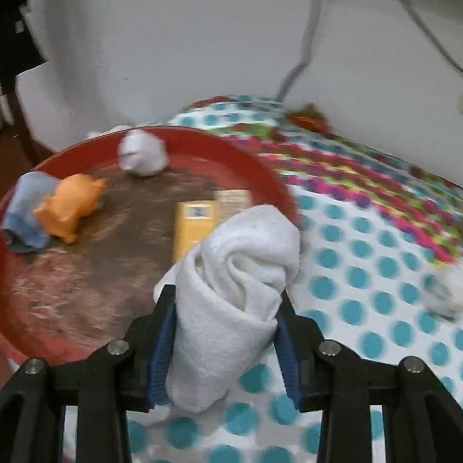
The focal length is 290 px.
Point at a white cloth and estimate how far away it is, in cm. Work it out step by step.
Location: (231, 281)
Edge pixels: (177, 262), (267, 344)
Apparent size = sqrt((267 - 177)^2 + (344 - 262)^2) = 122 px
Real size ≈ 4.3 cm
Distance = focal length * real size / apparent size = 290 * 4.3 / 122 = 10.2 cm
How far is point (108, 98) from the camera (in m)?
0.785
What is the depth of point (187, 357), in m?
0.099
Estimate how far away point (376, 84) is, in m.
0.351
